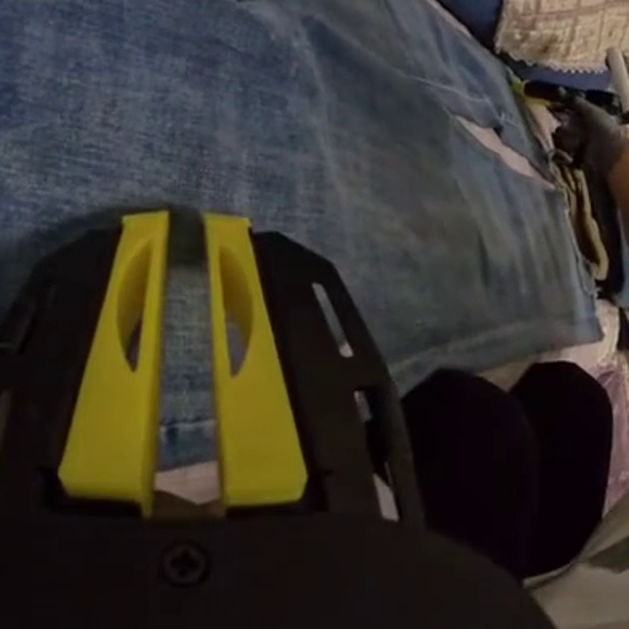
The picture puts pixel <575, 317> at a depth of 922 millimetres.
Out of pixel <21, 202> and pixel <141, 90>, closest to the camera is pixel <21, 202>.
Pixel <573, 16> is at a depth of 1076 millimetres.
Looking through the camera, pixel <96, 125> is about 219 millimetres away.
